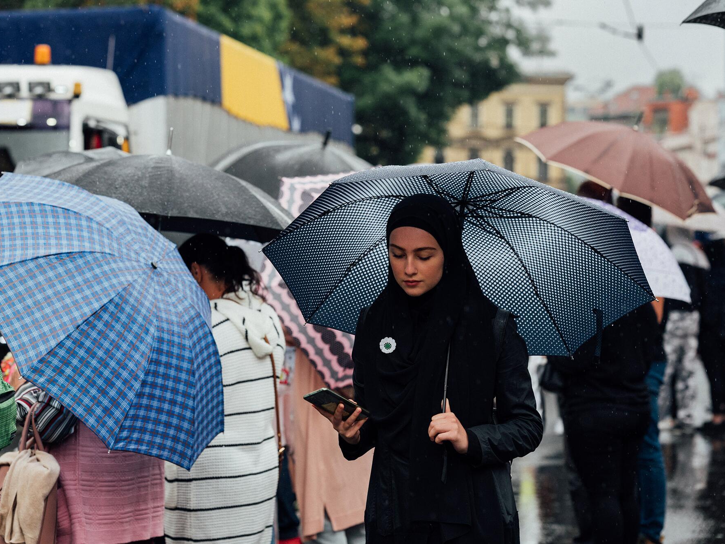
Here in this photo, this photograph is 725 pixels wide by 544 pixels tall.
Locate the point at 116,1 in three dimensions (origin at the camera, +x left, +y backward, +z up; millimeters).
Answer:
(5658, -24213, 6225)

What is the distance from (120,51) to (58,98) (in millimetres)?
2056

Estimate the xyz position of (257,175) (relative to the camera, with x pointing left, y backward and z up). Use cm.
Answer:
(66, -659, 60)

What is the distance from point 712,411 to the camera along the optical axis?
11936 millimetres

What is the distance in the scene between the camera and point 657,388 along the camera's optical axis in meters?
6.91

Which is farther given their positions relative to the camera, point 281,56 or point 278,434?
point 281,56

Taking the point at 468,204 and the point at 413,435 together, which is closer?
the point at 413,435

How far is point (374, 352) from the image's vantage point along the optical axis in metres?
3.46

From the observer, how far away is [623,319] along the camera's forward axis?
5423 millimetres

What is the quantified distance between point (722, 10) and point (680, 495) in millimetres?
4923

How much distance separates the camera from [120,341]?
11.7ft

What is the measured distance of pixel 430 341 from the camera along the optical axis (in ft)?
10.9

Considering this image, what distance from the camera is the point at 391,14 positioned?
1256 inches

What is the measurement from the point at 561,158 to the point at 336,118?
14441 millimetres

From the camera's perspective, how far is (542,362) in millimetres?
8256

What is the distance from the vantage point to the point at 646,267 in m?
5.70

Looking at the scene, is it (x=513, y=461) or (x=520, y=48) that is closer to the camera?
(x=513, y=461)

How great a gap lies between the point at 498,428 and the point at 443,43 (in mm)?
29173

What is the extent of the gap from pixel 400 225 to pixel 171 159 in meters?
1.85

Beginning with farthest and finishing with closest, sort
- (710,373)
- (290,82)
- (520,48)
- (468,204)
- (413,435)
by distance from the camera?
(520,48)
(290,82)
(710,373)
(468,204)
(413,435)

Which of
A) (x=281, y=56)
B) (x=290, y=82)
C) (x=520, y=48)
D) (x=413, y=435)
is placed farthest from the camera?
(x=520, y=48)

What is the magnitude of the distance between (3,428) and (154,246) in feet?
2.75

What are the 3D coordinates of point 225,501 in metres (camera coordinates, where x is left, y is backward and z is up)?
(0.61, -4.66, -1.02)
